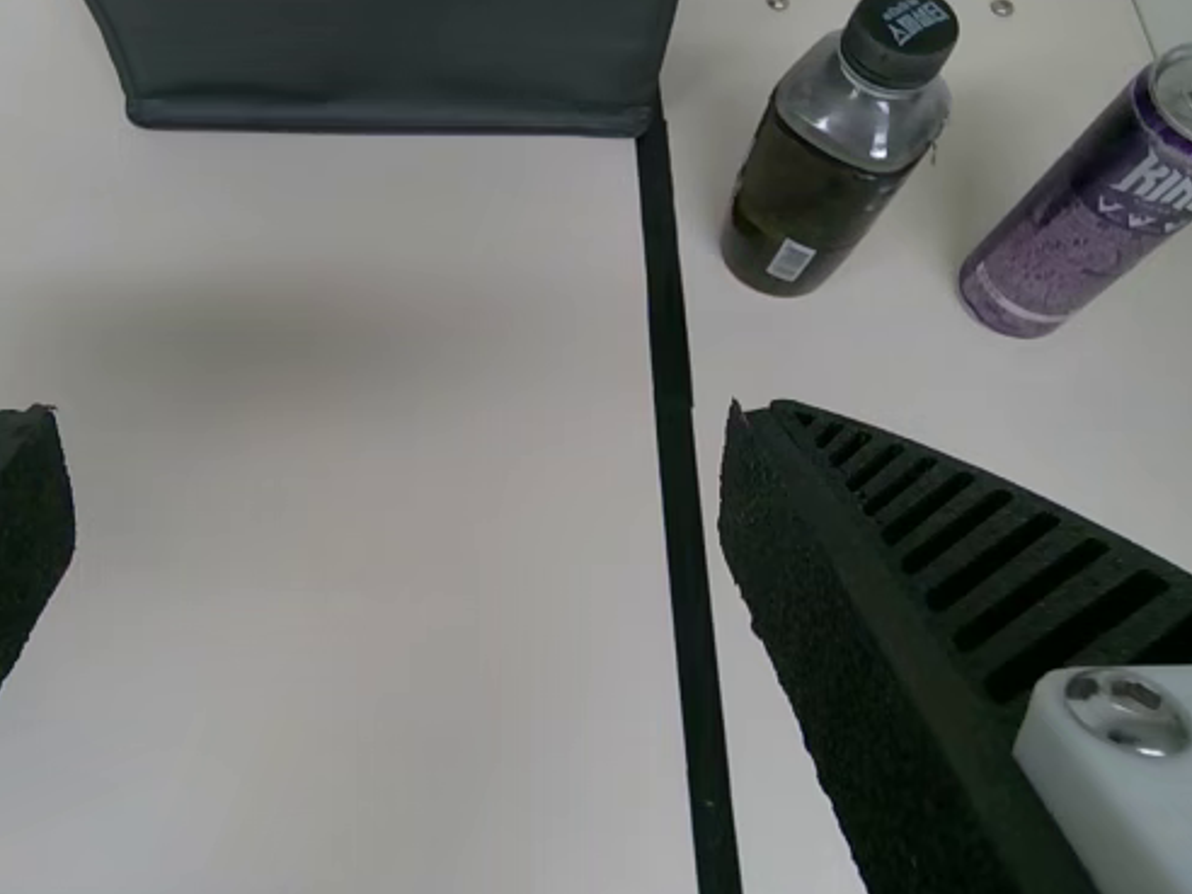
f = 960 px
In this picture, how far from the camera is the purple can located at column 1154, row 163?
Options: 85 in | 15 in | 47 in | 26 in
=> 15 in
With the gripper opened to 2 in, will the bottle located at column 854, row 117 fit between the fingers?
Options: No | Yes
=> No
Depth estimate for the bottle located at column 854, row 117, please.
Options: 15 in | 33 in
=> 15 in
